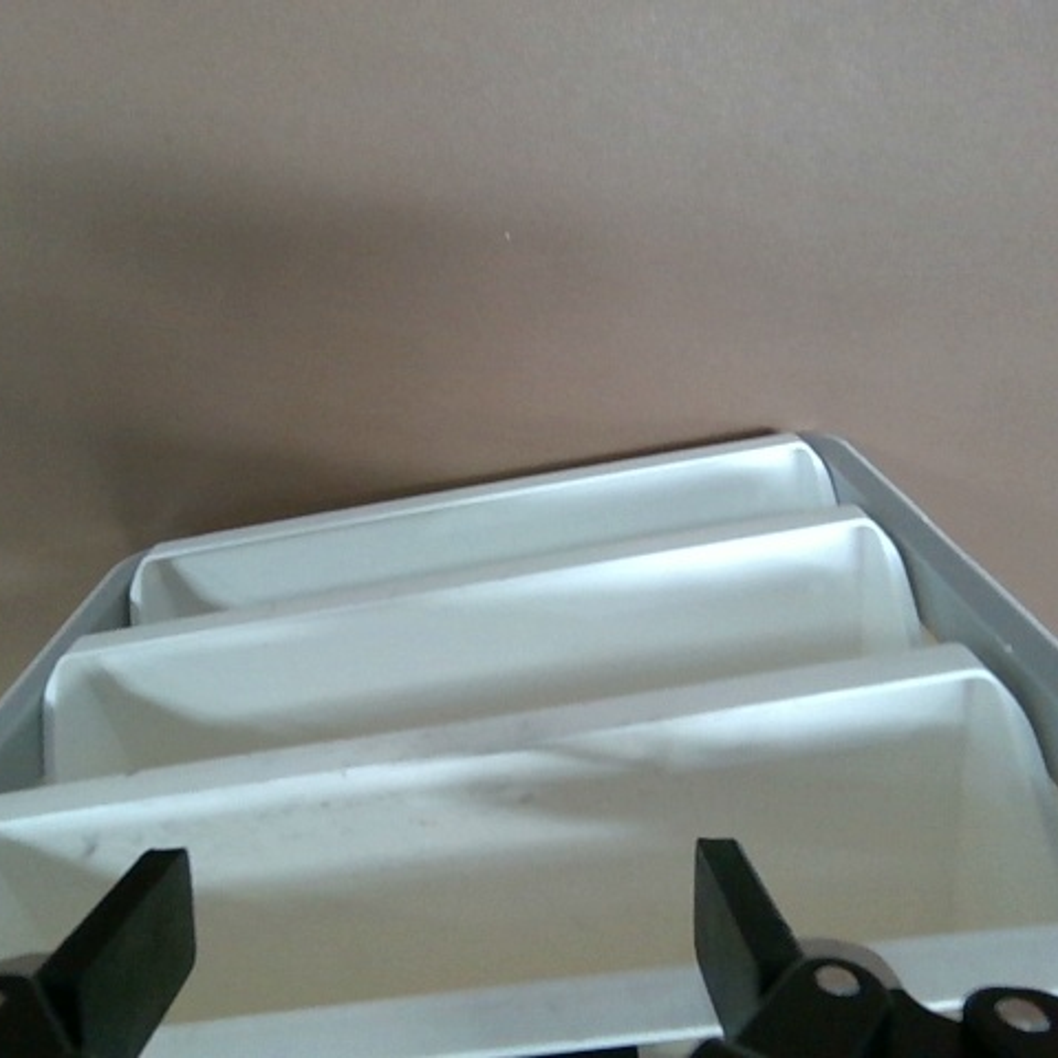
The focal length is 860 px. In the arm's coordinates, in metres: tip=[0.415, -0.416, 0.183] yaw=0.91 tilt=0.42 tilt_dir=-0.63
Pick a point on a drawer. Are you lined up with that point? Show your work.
Drawer: pixel (497, 829)
Where the gripper would land: (454, 740)
Offset right in the image ≈ 0.009 m
Offset up in the image ≈ -0.023 m
Image right, in the arm's axes = (cos(yaw), sin(yaw)) = (cos(0.91), sin(0.91)) = (0.614, 0.790)
Image up, in the arm's axes = (-sin(yaw), cos(yaw)) = (-0.790, 0.614)
Move = offset right · image right + offset up · image up = 0.009 · (0.614, 0.790) + (-0.023) · (-0.790, 0.614) = (0.024, -0.007) m
Target = tip + move = (0.415, -0.416) + (0.024, -0.007) = (0.439, -0.423) m
Distance to move = √(0.024² + (-0.007)²) = 0.025 m
Lined up (within 0.02 m)? 0.025 ≥ 0.02, so no
